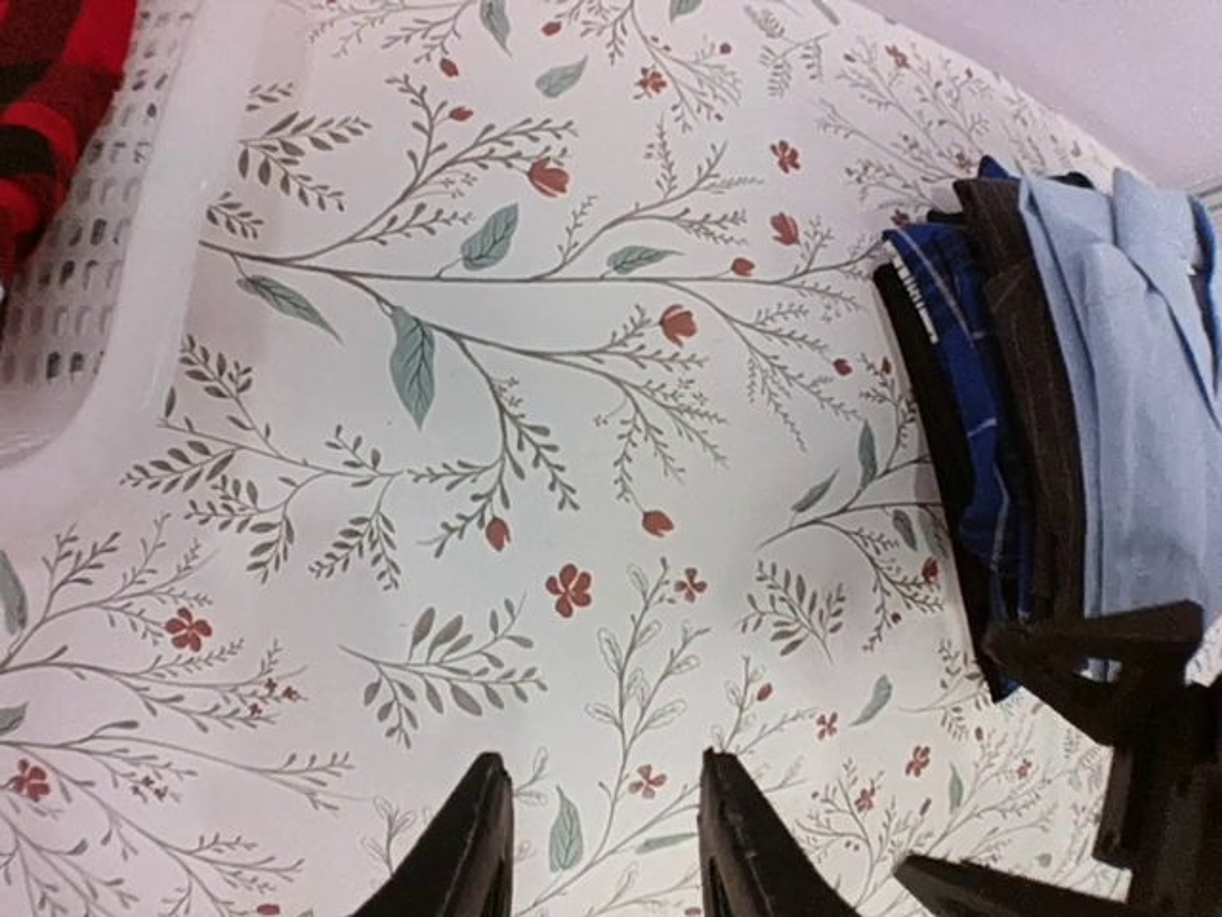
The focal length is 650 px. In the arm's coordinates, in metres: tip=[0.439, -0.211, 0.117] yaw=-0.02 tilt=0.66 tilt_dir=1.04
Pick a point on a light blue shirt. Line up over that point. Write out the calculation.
Light blue shirt: at (1127, 258)
Going straight down, the gripper lands at: (480, 648)
Offset right in the image: about 0.222 m
Offset up in the image: about 0.136 m
Image right, in the arm's axes = (cos(yaw), sin(yaw)) = (cos(-0.02), sin(-0.02)) = (1.000, -0.020)
Image up, in the arm's axes = (-sin(yaw), cos(yaw)) = (0.020, 1.000)
Move = offset right * image right + offset up * image up = 0.222 * (1.000, -0.020) + 0.136 * (0.020, 1.000) = (0.225, 0.132) m
Goal = tip + move = (0.439, -0.211) + (0.225, 0.132) = (0.664, -0.079) m
Length of the move = sqrt(0.225^2 + 0.132^2) = 0.261 m
Lined up already (within 0.02 m)? 0.261 >= 0.02, so no
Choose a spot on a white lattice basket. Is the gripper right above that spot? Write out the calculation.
White lattice basket: at (100, 297)
Going straight down, the gripper lands at: (480, 648)
Offset right in the image: about -0.134 m
Offset up in the image: about 0.110 m
Image right, in the arm's axes = (cos(yaw), sin(yaw)) = (cos(-0.02), sin(-0.02)) = (1.000, -0.020)
Image up, in the arm's axes = (-sin(yaw), cos(yaw)) = (0.020, 1.000)
Move = offset right * image right + offset up * image up = -0.134 * (1.000, -0.020) + 0.110 * (0.020, 1.000) = (-0.132, 0.113) m
Goal = tip + move = (0.439, -0.211) + (-0.132, 0.113) = (0.307, -0.098) m
Length of the move = sqrt((-0.132)^2 + 0.113^2) = 0.174 m
Lined up (within 0.02 m)? 0.174 >= 0.02, so no
